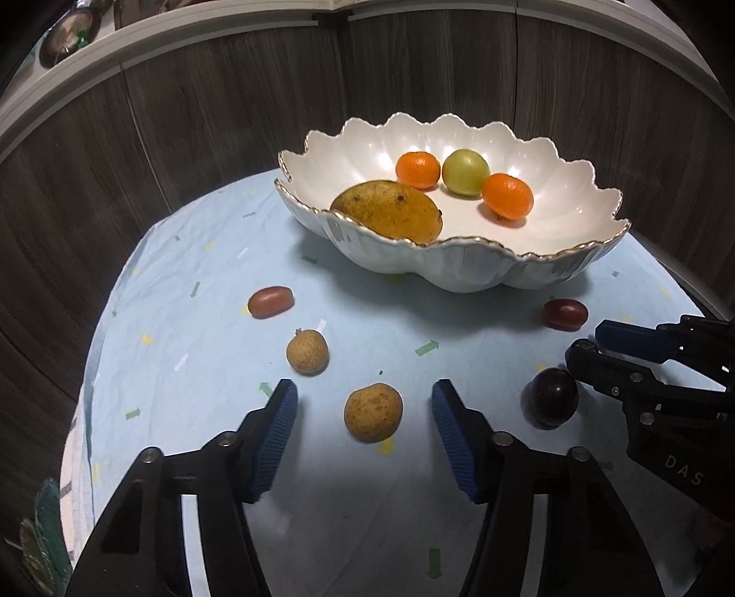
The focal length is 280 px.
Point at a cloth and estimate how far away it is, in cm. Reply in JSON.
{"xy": [206, 276], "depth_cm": 21.1}
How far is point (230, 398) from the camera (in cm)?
14.0
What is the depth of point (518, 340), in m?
0.149
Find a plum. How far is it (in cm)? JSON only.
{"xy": [553, 397], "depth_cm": 10.4}
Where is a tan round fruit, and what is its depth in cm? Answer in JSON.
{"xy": [372, 411], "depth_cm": 11.3}
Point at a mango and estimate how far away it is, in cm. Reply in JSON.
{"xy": [387, 211], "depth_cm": 16.2}
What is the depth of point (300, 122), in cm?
47.5
